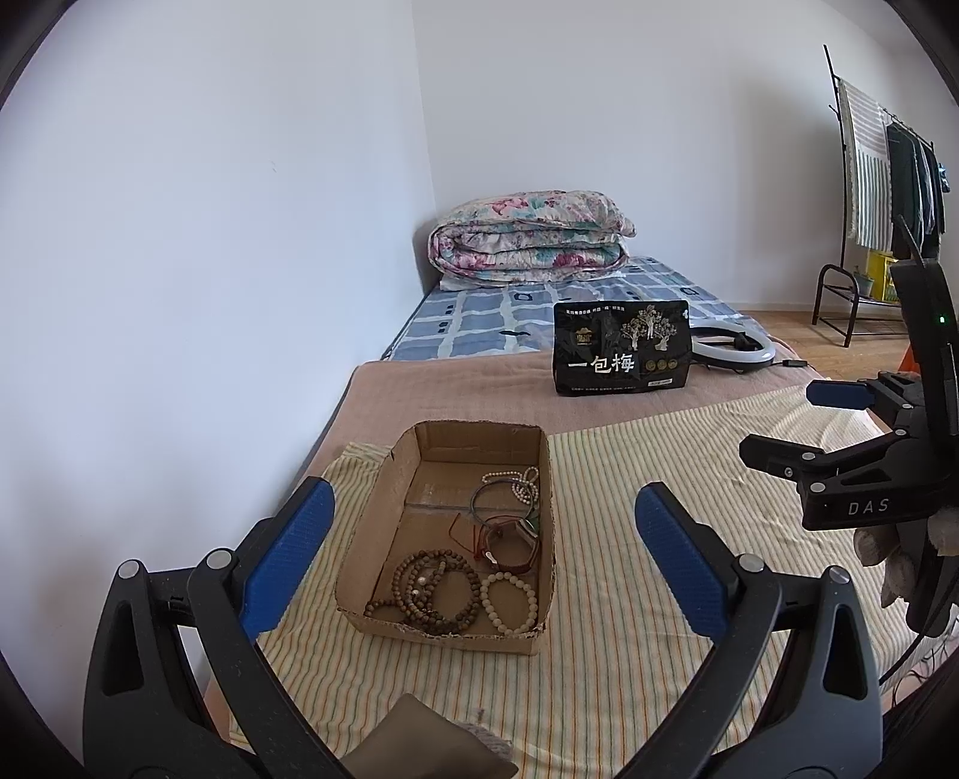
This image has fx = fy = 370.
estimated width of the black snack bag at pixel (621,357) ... 15.1 cm
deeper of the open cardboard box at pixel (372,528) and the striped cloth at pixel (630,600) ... the open cardboard box
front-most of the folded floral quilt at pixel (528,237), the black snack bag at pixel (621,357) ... the black snack bag
